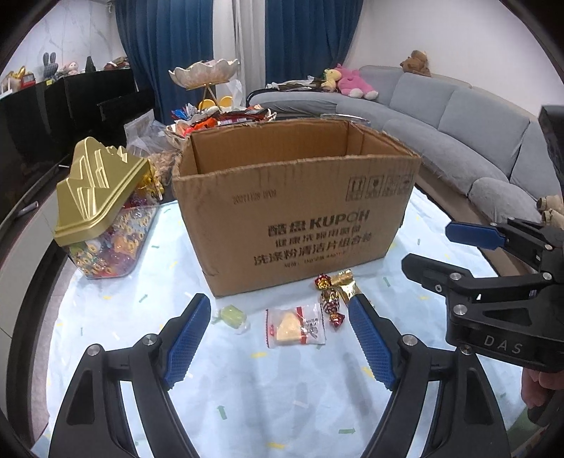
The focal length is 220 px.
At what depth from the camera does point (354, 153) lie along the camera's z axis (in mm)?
290

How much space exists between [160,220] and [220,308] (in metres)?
0.220

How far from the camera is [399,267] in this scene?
261mm

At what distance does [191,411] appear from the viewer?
141mm

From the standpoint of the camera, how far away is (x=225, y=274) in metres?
0.209

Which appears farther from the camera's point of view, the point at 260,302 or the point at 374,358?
the point at 260,302

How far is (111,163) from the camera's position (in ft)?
0.789

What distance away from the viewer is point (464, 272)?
8.5 centimetres

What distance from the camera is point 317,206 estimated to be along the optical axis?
0.588 ft

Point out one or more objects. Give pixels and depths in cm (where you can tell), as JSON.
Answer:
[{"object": "gold wrapper bar", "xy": [347, 285], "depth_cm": 23.0}, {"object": "open cardboard box", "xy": [299, 211], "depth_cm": 17.8}, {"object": "yellow pastry", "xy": [296, 325], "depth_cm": 20.4}, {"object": "green candy", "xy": [232, 315], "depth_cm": 21.2}, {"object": "grey sofa", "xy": [476, 140]}, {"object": "gold lid", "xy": [102, 211], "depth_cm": 20.3}]

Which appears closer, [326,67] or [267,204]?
[267,204]

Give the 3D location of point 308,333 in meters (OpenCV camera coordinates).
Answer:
(0.029, 0.093, 0.199)

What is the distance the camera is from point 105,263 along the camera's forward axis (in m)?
0.235

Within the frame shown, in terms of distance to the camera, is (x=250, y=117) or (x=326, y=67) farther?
(x=326, y=67)

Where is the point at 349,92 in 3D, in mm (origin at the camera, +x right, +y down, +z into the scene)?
(724, -1512, 1772)

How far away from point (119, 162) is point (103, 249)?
139mm

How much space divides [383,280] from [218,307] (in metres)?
0.201

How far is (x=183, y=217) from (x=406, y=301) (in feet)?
0.830
